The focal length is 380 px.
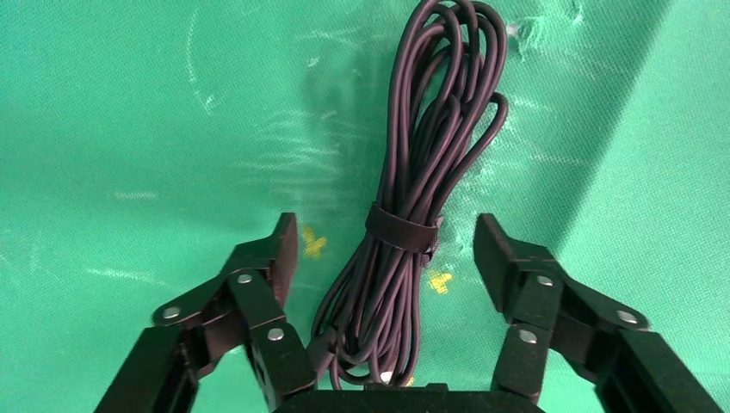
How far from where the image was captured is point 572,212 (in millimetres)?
173

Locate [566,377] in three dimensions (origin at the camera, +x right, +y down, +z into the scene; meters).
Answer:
(0.104, 0.086, 0.193)

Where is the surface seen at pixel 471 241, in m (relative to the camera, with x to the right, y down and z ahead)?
(0.050, 0.014, 0.176)

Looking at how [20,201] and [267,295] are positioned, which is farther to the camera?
[20,201]

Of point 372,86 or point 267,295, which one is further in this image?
point 372,86

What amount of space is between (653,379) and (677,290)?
0.137 meters

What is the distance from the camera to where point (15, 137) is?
0.163m

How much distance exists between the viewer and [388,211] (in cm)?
15.4

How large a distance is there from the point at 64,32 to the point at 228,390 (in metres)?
0.180

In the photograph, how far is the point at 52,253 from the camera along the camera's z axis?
0.575 feet

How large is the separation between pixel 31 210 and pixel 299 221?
123mm

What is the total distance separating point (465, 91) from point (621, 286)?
12.5cm

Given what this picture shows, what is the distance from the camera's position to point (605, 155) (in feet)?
0.549

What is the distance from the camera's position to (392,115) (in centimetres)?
14.7

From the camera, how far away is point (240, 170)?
0.549 ft

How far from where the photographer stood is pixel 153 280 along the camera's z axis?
179 millimetres

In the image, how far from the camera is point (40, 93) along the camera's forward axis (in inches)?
6.26

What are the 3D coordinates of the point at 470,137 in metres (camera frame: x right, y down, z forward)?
(0.044, -0.031, 0.156)

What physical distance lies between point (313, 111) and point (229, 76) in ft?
0.126

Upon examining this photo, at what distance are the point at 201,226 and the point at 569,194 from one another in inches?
6.72
